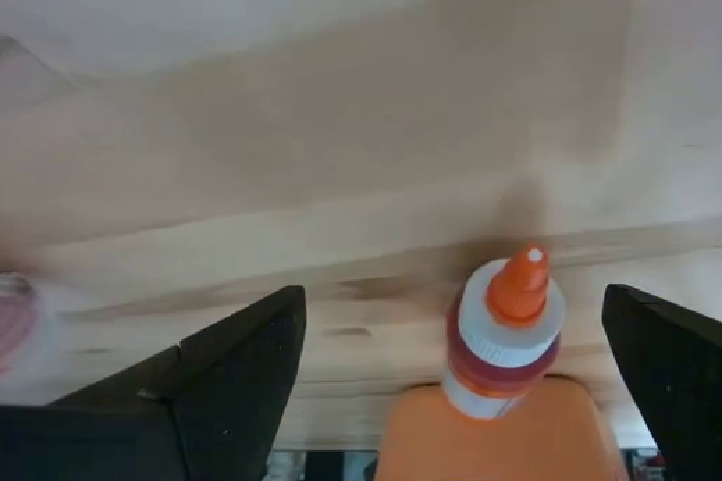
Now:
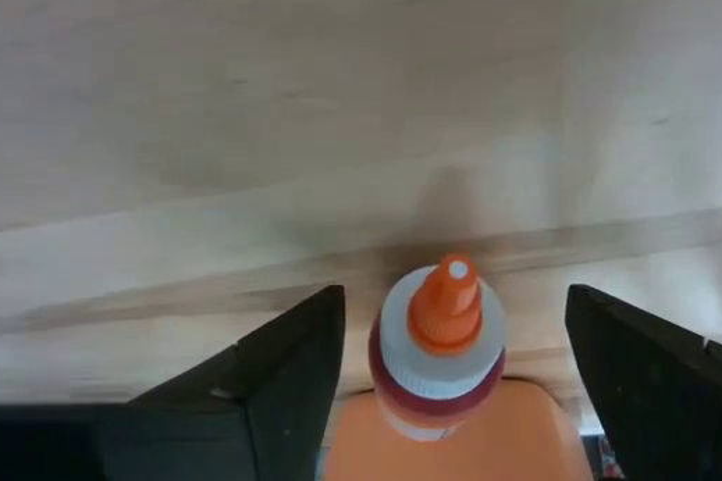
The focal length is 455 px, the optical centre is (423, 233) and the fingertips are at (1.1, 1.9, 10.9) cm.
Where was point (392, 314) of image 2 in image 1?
[471, 296]
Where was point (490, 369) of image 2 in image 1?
[550, 343]
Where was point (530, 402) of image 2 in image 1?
[572, 398]
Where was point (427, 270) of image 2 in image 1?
[500, 261]
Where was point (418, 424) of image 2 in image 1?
[488, 391]
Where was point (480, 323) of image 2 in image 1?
[545, 302]
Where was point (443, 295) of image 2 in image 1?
[520, 274]
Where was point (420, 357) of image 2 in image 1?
[496, 328]
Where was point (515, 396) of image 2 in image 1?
[557, 392]
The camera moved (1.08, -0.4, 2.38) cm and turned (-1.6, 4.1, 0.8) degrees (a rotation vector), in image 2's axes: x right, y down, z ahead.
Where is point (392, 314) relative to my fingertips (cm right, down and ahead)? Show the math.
Match in image 1: (471, 296)
Lens distortion: small
With the camera's turn undone = (471, 296) rotated by (1.6, -4.1, -0.8) degrees = (439, 282)
Shift in x = 439 - 392 = 47 px
Pixels from centre = 439 - 423 = 16 px
Depth = (focal length * move right - pixels from centre * move ahead) / shift = (455 * 1.08 - 16 * 2.38) / 47 = (491.4 - 38.08) / 47 = 453.32 / 47 = 9.6 cm
Right of the camera = (x - centre x) * depth / focal length = (392 - 423) * 9.6 / 455 = -0.7 cm
Down from the camera = (y - centre y) * depth / focal length = (314 - 233) * 9.6 / 455 = 1.7 cm
From the fingertips = (right, down, depth) - fingertips = (-0.7, 1.7, 9.6) - (1.1, 1.9, 10.9) = (-1.8, -0.2, -1.3) cm
Between the fingers? yes
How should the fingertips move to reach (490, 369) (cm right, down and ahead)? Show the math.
Match in image 1: (550, 343)
Lens distortion: small
With the camera's turn undone = (550, 343) rotated by (1.6, -4.1, -0.8) degrees = (516, 326)
Shift in y = 326 - 369 = -43 px
Pixels from centre = 326 - 233 = 93 px
Depth = (focal length * move down - pixels from centre * move ahead) / shift = (455 * (-0.4) - 93 * 2.38) / (-43) = (-182 - 221.34) / (-43) = -403.34 / (-43) = 9.4 cm
Right of the camera = (x - centre x) * depth / focal length = (490 - 423) * 9.4 / 455 = 1.4 cm
Down from the camera = (y - centre y) * depth / focal length = (369 - 233) * 9.4 / 455 = 2.8 cm
From the fingertips = (right, down, depth) - fingertips = (1.4, 2.8, 9.4) - (1.1, 1.9, 10.9) = (0.3, 0.9, -1.5) cm
Between the fingers? yes
